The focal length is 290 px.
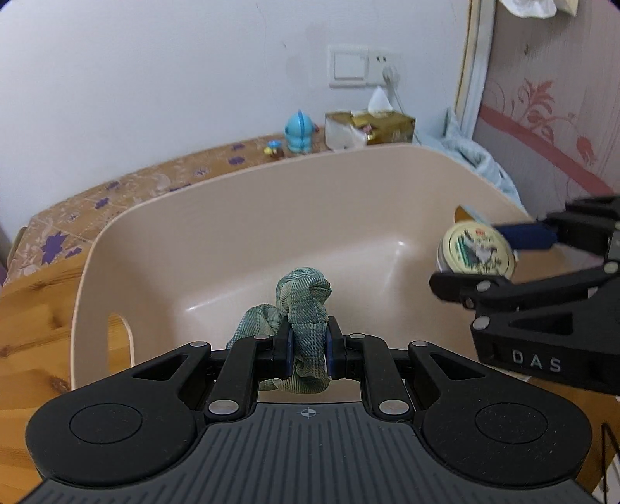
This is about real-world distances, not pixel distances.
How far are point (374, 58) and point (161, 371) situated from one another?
63.1cm

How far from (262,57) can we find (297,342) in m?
0.494

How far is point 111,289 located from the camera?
0.534 ft

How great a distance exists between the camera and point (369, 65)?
49.8cm

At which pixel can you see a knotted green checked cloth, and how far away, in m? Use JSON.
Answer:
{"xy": [304, 306], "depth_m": 0.134}

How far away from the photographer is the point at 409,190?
0.269 meters

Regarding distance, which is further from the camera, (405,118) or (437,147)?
(437,147)

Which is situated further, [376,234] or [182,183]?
[182,183]

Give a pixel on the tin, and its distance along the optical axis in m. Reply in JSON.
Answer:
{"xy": [479, 248], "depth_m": 0.153}

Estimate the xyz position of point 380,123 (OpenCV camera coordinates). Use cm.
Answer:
(11.4, -20.9, 41.9)

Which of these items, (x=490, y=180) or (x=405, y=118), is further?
(x=490, y=180)

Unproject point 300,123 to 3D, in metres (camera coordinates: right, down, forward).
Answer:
(-0.015, -0.213, 0.439)

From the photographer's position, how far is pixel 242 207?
222 mm

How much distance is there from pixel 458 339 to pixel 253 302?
0.614 feet

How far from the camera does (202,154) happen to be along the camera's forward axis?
488mm

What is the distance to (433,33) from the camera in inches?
18.70

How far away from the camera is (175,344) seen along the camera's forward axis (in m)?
0.229

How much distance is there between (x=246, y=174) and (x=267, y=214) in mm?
42

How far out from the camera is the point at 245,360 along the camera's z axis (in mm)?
84

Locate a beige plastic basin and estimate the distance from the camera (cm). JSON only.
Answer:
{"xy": [271, 186], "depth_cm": 22.1}
